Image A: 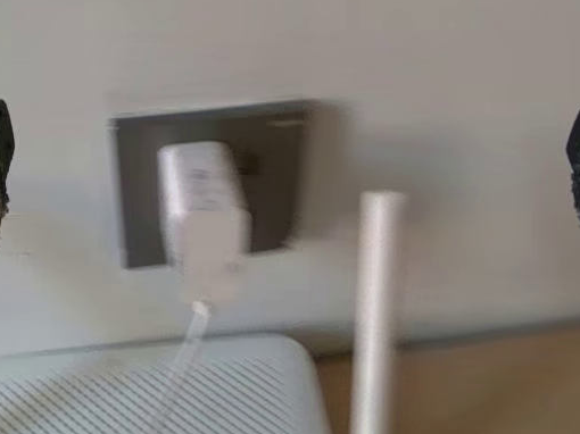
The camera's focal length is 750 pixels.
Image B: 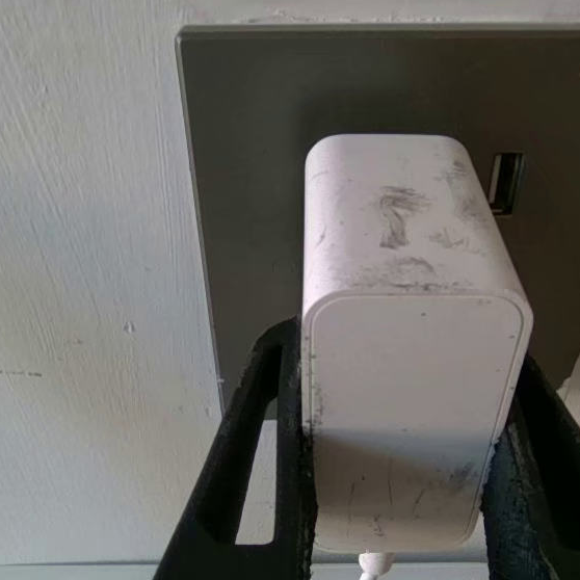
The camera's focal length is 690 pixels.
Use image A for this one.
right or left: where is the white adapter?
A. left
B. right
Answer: A.
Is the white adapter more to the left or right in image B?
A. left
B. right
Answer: B.
